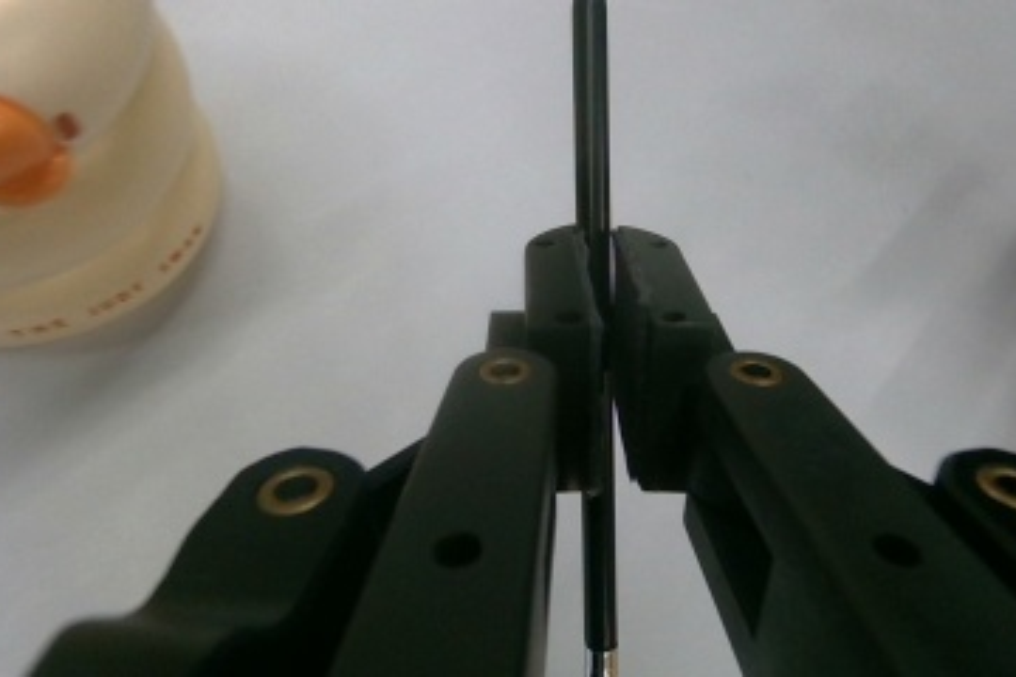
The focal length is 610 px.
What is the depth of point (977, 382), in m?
0.272
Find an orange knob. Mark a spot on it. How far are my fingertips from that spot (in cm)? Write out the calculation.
Where the fingertips would meet: pixel (588, 312), depth ~ 10.8 cm
Orange knob: pixel (15, 153), depth ~ 10.8 cm
Forward = object depth - fingertip depth = 10.8 - 10.8 = 0.0 cm
Right of the fingertips ~ -10.1 cm
Down from the fingertips ~ -2.8 cm
Distance = sqrt(forward**2 + right**2 + down**2) = sqrt(0.0**2 + (-10.1)**2 + (-2.8)**2) = 10.5 cm
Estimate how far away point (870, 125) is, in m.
0.308
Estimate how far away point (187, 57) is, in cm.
21.7
